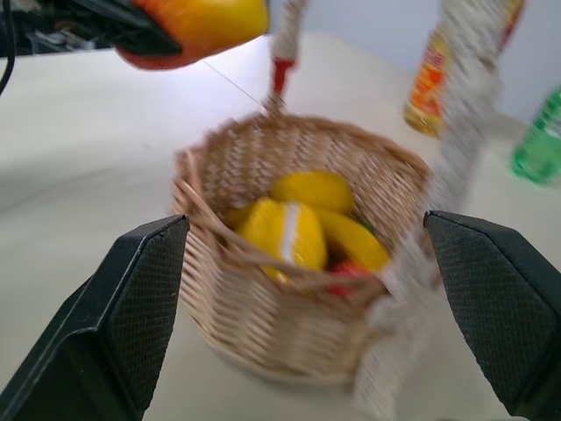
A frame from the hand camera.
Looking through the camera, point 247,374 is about 21.1 centimetres away.
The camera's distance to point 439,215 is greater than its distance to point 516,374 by 3.4 centimetres.
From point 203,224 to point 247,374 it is 10.2 centimetres.
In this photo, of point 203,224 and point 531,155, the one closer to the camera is point 203,224.
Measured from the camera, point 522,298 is 6.4 centimetres away.
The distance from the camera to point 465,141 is 11.8 centimetres.
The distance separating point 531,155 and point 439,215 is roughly 45.4 centimetres.
